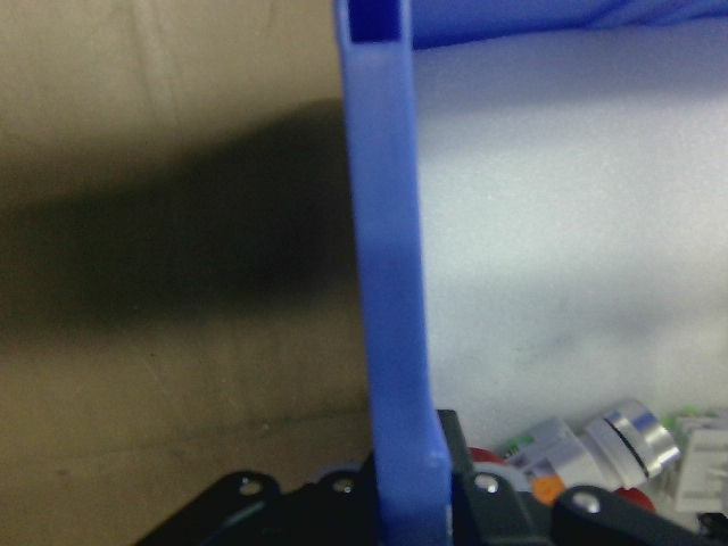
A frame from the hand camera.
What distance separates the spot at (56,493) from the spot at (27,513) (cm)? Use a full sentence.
The spot at (56,493) and the spot at (27,513) are 2 cm apart.
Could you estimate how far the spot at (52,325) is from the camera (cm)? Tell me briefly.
The depth at the spot at (52,325) is 26 cm.
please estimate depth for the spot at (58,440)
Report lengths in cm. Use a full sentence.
In this image, the depth of the spot at (58,440) is roughly 27 cm.
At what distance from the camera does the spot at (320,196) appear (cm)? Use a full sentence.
The spot at (320,196) appears at a camera distance of 26 cm.
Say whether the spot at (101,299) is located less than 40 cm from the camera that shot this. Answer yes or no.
Yes
